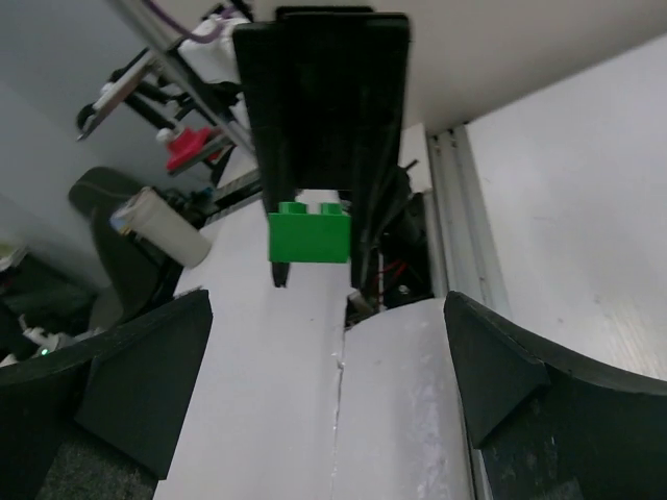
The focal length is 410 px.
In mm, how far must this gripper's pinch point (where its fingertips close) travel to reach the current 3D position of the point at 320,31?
127

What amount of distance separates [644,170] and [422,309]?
0.982ft

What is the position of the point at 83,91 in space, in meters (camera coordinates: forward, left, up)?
(2.263, 1.449, 0.873)

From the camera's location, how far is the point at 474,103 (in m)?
0.733

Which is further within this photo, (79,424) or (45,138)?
(45,138)

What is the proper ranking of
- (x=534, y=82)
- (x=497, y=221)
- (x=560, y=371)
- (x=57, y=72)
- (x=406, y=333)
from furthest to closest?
1. (x=57, y=72)
2. (x=534, y=82)
3. (x=497, y=221)
4. (x=406, y=333)
5. (x=560, y=371)

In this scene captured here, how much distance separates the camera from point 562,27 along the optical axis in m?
0.634

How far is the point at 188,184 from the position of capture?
109.49 inches

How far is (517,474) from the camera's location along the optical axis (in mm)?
87

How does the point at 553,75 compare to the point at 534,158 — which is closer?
the point at 534,158

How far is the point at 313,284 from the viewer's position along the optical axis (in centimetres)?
66.4

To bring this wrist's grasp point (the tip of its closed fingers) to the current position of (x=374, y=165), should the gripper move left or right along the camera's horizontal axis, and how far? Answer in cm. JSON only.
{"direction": "right", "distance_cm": 2.1}

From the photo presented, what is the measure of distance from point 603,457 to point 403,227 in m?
0.485

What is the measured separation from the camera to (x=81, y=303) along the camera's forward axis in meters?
2.756

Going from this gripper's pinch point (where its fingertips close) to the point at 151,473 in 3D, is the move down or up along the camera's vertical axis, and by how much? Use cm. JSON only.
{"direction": "down", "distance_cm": 3.9}

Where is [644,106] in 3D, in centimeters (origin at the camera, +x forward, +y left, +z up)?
(51.7, -38.6, 18.0)

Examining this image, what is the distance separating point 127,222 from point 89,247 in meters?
2.263

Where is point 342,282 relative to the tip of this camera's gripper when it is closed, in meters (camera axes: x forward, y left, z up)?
(0.481, -0.005, -0.036)

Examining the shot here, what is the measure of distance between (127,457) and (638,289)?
44.4 cm

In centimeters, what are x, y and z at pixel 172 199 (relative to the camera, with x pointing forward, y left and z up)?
(267.7, 111.8, 31.3)

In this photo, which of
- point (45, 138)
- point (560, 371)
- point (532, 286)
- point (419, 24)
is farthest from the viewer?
point (45, 138)

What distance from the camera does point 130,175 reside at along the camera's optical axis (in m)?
2.716

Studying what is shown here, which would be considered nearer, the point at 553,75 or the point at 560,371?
the point at 560,371

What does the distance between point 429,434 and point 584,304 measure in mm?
202

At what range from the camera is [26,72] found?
7.102 feet

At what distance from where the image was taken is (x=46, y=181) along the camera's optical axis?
2.467 m

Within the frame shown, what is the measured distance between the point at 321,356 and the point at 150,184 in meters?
2.619
